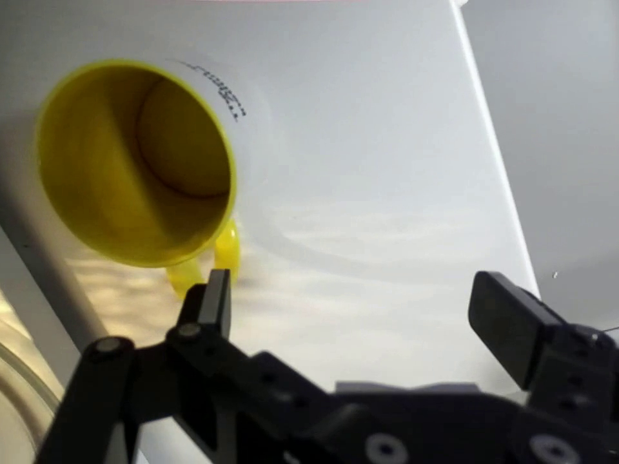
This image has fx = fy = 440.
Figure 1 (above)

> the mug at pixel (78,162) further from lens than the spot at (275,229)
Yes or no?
No.
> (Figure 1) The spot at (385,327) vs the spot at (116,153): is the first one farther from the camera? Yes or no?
Yes.
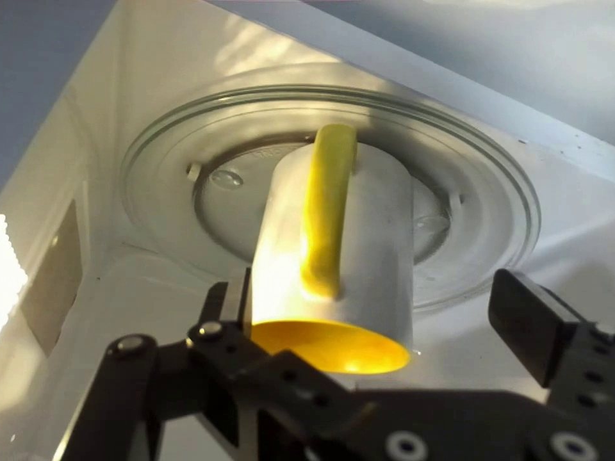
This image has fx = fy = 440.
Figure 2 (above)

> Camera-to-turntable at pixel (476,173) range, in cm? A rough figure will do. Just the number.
23
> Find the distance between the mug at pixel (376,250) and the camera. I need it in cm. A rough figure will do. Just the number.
19
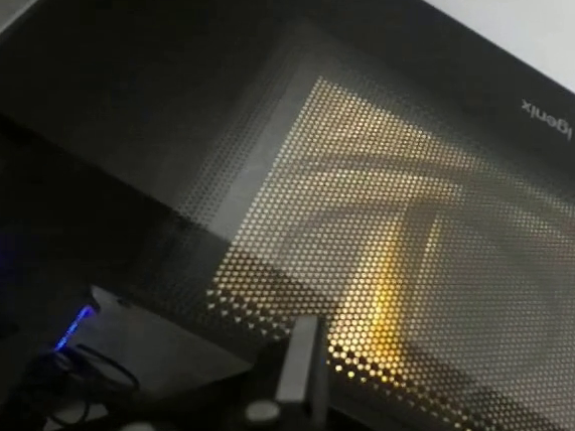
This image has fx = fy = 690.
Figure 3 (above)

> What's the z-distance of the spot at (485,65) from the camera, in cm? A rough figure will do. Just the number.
30
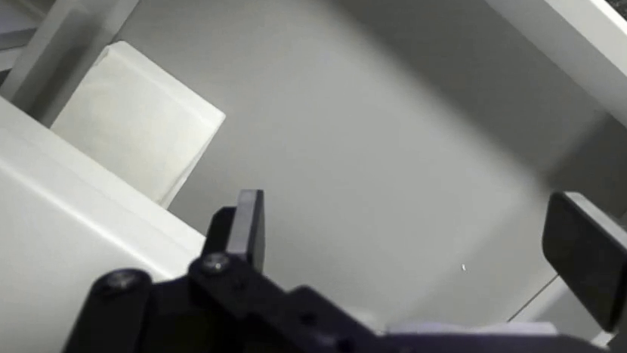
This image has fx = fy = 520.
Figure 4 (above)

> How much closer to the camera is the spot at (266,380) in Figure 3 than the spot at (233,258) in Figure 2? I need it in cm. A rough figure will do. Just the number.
23
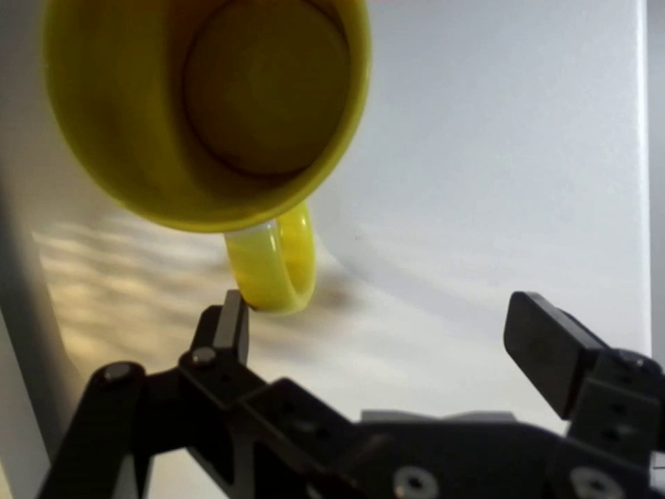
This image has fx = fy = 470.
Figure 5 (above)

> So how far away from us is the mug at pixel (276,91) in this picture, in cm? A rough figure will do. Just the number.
20
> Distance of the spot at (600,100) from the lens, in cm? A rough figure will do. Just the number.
19
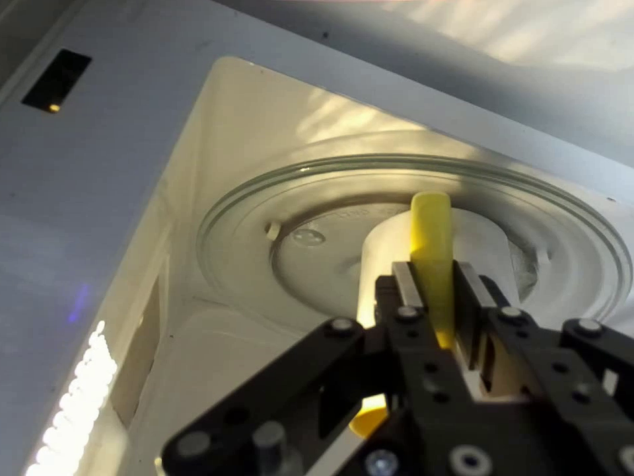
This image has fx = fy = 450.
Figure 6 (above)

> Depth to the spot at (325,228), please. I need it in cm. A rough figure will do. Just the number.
26
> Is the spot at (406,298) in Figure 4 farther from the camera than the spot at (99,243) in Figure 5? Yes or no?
Yes.
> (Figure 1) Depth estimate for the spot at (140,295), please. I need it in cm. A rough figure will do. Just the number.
29
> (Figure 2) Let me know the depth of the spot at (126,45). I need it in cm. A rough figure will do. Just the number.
19
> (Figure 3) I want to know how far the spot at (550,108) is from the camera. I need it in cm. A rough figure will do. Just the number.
30
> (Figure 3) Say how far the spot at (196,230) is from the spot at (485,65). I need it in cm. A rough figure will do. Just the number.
16
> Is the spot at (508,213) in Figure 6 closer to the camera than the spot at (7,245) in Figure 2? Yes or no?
No.
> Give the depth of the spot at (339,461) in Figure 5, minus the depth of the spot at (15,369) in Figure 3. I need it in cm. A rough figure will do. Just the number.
-10
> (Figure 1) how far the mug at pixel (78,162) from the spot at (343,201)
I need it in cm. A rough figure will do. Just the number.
14
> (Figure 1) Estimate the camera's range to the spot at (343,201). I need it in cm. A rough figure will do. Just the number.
26
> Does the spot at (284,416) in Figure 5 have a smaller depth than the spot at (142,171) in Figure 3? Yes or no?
Yes.
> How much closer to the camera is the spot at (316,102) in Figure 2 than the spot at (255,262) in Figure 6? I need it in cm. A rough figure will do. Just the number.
11
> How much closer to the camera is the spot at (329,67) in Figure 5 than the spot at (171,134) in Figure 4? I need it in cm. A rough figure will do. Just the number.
23
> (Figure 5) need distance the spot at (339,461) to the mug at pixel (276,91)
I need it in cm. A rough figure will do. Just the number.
16
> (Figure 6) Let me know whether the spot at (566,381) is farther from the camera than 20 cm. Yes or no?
No.
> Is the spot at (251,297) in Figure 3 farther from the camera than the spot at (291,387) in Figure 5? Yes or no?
Yes.
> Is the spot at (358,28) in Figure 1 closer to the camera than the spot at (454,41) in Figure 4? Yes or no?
Yes.
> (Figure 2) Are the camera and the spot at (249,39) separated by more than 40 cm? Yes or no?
No.
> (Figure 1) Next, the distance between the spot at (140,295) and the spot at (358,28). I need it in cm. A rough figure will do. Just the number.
21
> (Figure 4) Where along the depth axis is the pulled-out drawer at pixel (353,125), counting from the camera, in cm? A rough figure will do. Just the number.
48
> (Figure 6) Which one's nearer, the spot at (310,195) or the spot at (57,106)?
spot at (57,106)
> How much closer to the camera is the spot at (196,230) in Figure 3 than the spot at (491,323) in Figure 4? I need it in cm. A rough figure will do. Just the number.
34
